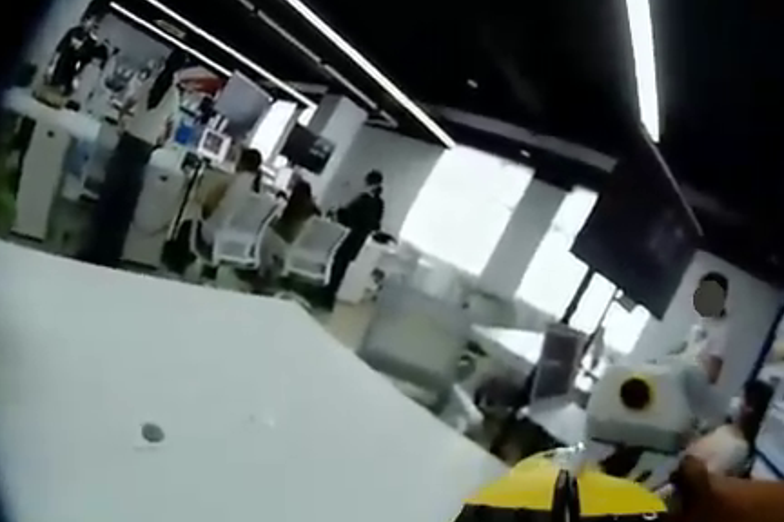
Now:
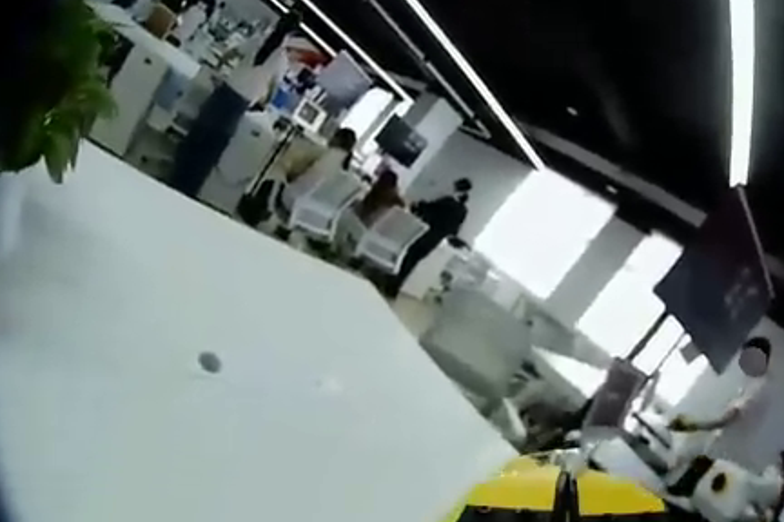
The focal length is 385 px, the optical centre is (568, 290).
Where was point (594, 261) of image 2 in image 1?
[521, 228]
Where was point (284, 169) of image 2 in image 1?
[199, 205]
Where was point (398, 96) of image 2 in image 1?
[301, 104]
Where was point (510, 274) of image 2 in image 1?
[441, 258]
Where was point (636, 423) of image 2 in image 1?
[589, 381]
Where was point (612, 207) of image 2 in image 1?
[529, 171]
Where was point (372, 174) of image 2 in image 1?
[286, 189]
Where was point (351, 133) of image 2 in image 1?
[256, 153]
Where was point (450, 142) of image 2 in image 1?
[358, 138]
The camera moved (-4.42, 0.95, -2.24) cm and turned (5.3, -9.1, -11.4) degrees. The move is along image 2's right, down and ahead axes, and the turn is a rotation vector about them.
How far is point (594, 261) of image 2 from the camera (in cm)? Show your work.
Same point in image 1: (521, 228)
Lens distortion: small
With the camera's turn undone = (521, 228) rotated by (-5.3, 9.1, 11.4) degrees = (592, 262)
Parallax in x = 592 − 594 = -2 px, too small to triangulate
Estimated depth ≈ 520.2 cm
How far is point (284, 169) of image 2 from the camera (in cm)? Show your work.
Same point in image 1: (199, 205)
Lens distortion: too large to triangulate
Estimated depth ≈ 211.4 cm
